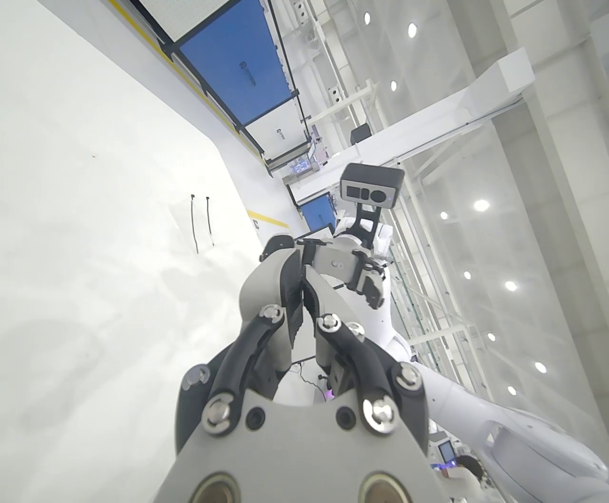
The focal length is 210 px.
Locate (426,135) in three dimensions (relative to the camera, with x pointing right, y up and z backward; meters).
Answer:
(1.589, 1.464, -2.619)

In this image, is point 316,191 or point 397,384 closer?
point 397,384

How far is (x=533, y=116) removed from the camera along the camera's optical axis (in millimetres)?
2218

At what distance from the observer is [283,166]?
114.37 inches

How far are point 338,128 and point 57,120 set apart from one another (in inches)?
177.51

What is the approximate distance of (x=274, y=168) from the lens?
2833mm

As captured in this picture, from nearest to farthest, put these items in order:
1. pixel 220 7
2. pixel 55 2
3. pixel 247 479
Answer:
pixel 247 479, pixel 55 2, pixel 220 7

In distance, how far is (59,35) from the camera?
10.53 inches

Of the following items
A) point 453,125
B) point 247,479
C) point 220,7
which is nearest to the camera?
point 247,479

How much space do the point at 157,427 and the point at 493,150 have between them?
3875 mm

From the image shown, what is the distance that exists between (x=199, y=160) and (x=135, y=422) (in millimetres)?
487

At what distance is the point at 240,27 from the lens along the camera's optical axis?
4.900ft

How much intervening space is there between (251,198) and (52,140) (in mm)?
1771

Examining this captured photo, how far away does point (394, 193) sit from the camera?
234 mm

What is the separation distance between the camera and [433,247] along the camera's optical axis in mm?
4087

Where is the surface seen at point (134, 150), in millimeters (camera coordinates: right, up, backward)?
(-248, 157, -321)

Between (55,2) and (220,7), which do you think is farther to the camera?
(220,7)

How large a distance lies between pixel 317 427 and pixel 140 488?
0.825 feet

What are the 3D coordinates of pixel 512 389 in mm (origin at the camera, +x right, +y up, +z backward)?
(3700, -2335, -3656)

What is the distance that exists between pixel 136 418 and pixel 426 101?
442.1 cm

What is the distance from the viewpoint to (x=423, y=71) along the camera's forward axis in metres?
3.093

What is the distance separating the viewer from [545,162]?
2266mm
